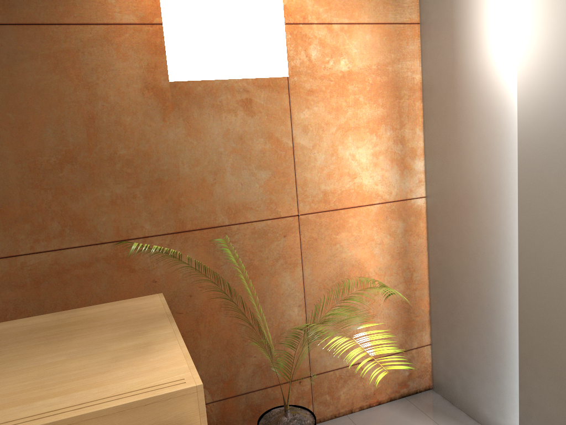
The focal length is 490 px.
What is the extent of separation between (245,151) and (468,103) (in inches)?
44.8

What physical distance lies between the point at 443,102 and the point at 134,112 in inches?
62.4

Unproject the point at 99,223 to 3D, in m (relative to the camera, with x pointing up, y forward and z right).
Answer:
(-0.05, 2.26, -0.84)

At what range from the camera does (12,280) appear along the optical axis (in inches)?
84.9

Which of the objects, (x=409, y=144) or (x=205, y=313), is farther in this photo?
(x=409, y=144)

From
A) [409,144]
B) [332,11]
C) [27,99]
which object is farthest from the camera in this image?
[409,144]

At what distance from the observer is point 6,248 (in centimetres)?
213

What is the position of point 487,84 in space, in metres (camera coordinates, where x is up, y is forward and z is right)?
(0.60, 2.31, 0.96)

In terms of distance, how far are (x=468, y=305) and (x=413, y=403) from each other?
74 centimetres

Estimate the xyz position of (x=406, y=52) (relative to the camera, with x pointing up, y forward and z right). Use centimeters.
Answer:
(88, 271, 68)

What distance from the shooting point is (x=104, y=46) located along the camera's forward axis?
2175 mm

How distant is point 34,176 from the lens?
214 centimetres

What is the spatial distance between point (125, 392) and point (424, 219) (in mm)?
1994

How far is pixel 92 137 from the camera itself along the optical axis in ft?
7.22

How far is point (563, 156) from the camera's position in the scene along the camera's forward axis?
1866mm

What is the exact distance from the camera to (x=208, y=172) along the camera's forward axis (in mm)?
2406

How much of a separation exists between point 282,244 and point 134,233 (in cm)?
75

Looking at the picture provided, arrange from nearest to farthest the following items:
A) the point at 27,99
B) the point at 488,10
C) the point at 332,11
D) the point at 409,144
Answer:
1. the point at 27,99
2. the point at 488,10
3. the point at 332,11
4. the point at 409,144

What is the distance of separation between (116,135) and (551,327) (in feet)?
6.72

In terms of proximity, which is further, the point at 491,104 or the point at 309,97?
the point at 309,97

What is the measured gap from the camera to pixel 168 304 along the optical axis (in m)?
2.42

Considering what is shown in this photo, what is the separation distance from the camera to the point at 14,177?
83.2 inches

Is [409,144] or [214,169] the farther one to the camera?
[409,144]
